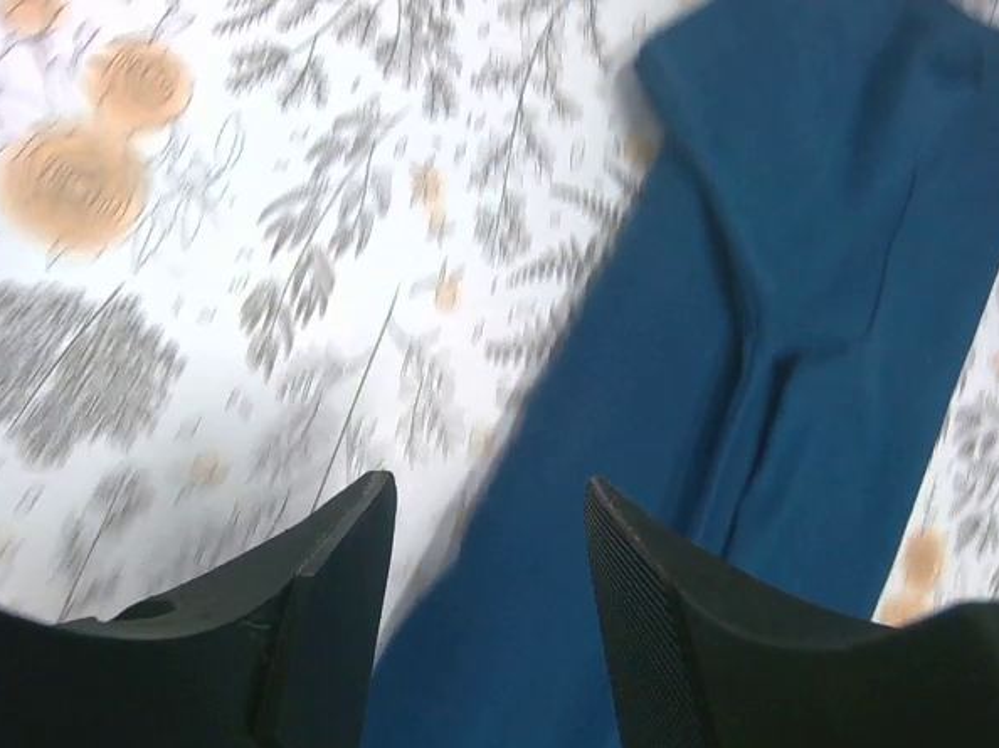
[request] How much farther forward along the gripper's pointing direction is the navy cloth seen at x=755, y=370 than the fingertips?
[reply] Approximately 11.0 cm.
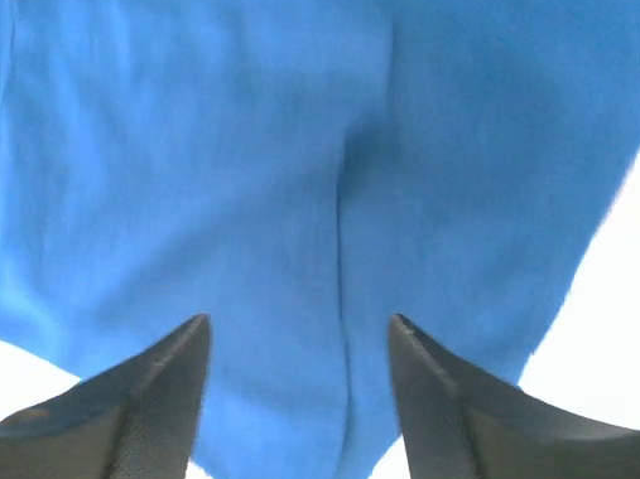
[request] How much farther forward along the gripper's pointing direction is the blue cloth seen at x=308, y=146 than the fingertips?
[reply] Approximately 8.3 cm.
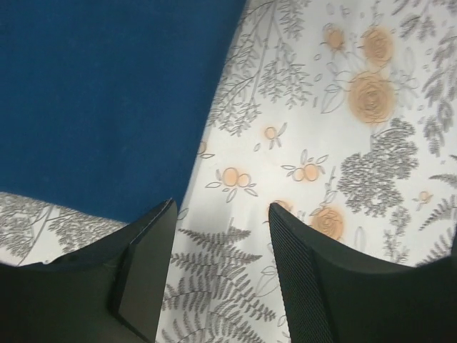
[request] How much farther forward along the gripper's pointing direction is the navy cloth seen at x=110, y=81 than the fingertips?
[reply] Approximately 7.4 cm.
